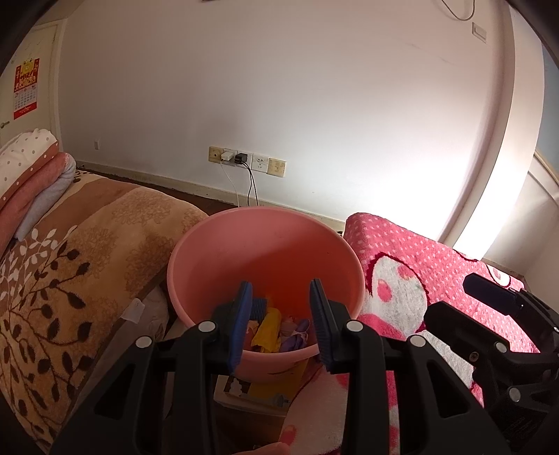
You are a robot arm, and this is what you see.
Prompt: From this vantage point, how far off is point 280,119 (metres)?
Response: 0.898 m

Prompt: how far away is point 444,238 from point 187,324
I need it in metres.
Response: 1.307 m

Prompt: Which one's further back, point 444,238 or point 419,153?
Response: Point 444,238

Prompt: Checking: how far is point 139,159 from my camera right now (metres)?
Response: 1.253 m

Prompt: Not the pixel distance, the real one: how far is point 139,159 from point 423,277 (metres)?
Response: 1.684 m

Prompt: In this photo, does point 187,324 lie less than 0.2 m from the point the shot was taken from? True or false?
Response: True

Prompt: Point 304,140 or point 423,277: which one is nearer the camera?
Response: Point 423,277

